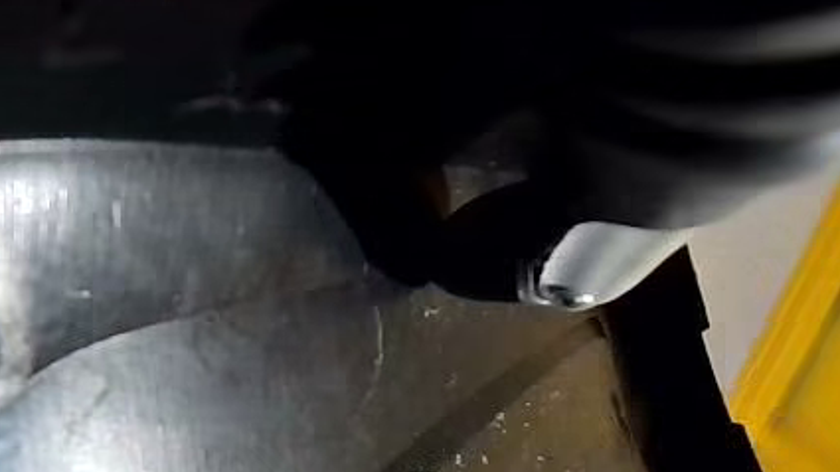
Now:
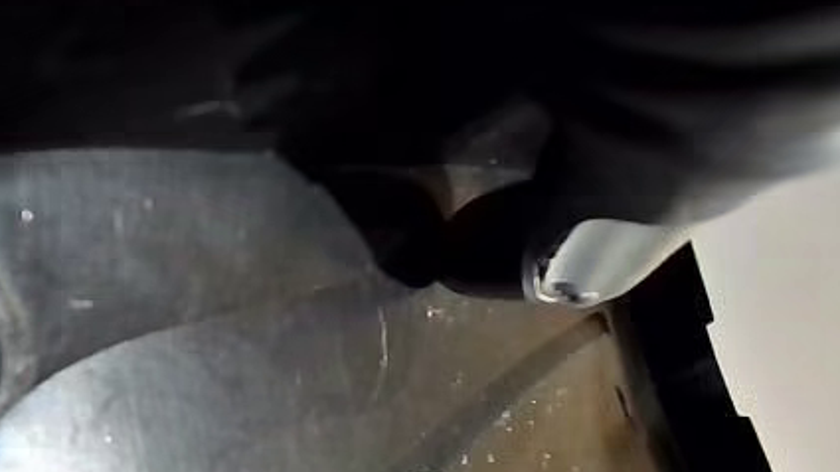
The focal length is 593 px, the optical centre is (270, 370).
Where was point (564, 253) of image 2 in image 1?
on the gripper
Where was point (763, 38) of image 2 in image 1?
on the gripper
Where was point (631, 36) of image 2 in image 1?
on the gripper
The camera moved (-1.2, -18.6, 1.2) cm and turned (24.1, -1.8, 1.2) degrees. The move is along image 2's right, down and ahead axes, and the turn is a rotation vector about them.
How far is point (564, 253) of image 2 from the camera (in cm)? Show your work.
Match in image 1: it moves with the camera, so can't triangulate
Estimated depth ~ 10.0 cm
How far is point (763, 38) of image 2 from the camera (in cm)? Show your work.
Match in image 1: it moves with the camera, so can't triangulate
Estimated depth ~ 7.2 cm
